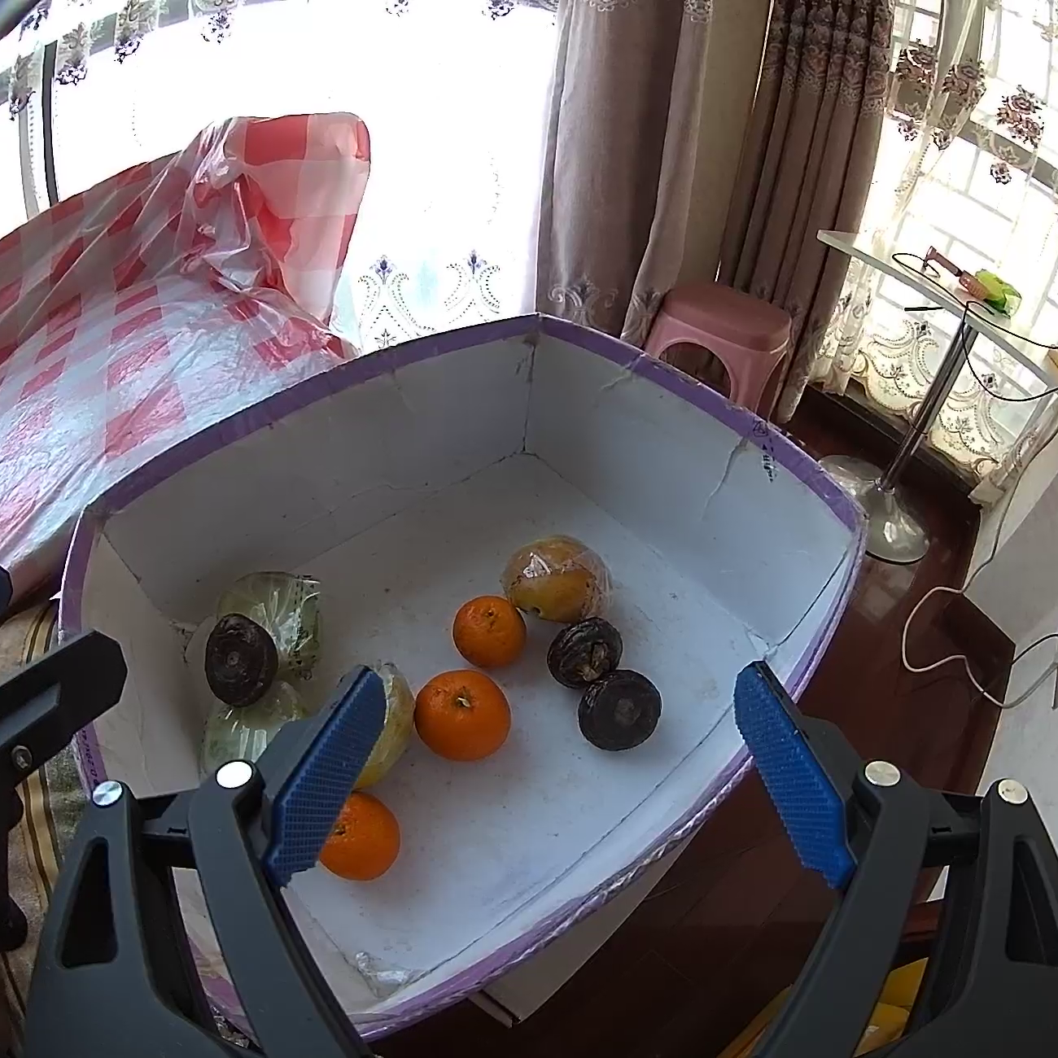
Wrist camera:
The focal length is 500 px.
(1) If you measured from the camera, would the orange fruit at (462, 710) or the pink stool at (747, 332) be closer?
Solution: the orange fruit
(2) Verify: width of the dark fruit at (621, 706) > 6cm? Yes or no?
Solution: no
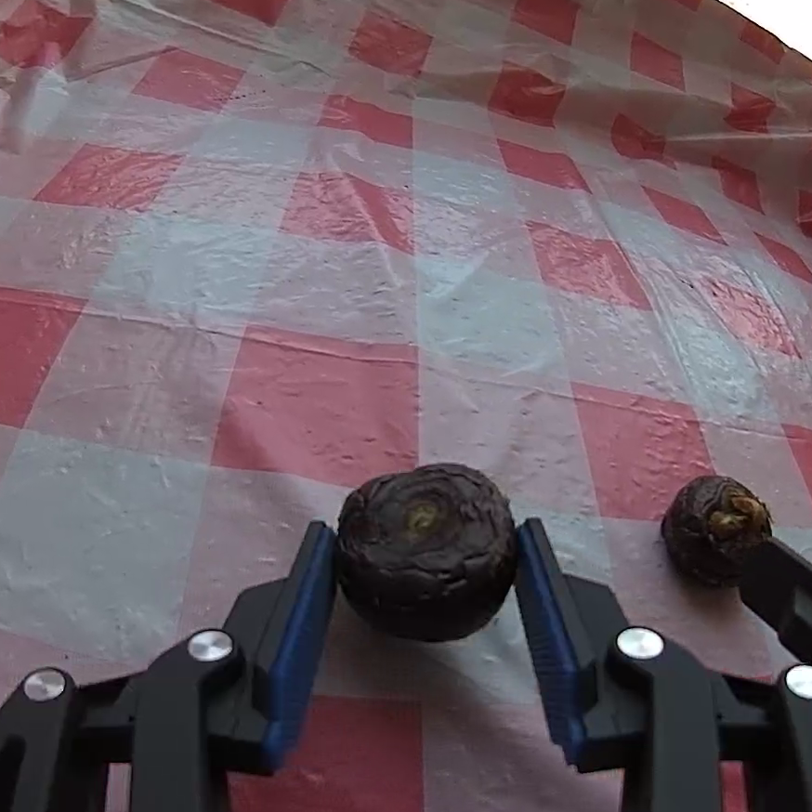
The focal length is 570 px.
(3) Verify: width of the dark wrinkled fruit at (427, 550) > 5cm? Yes or no?
Solution: no
